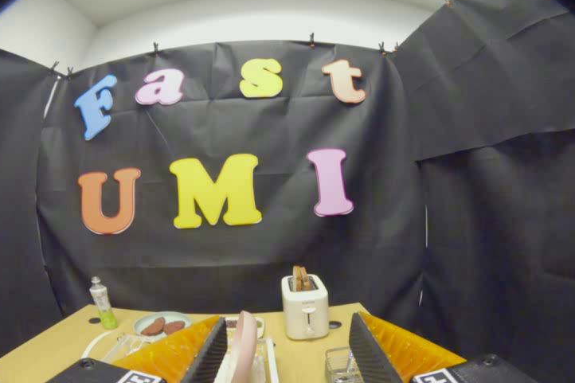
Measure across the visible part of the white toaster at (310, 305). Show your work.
Physical size ≈ 12.4 cm
Edge pixels: (283, 309), (328, 304)
Size in the image = √((328 − 283)² + (309 − 304)²) = 45 px
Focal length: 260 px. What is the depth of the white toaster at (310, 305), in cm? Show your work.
Depth = focal length × physical size ÷ size in the image = 260 × 12.4 ÷ 45 = 71.6 cm
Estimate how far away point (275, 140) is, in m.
0.98
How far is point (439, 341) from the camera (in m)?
0.85
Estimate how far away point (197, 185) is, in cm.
93.6
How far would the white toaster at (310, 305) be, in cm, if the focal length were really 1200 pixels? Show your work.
Depth = focal length × physical size ÷ size in the image = 1200 × 12.4 ÷ 45 = 330.7 cm
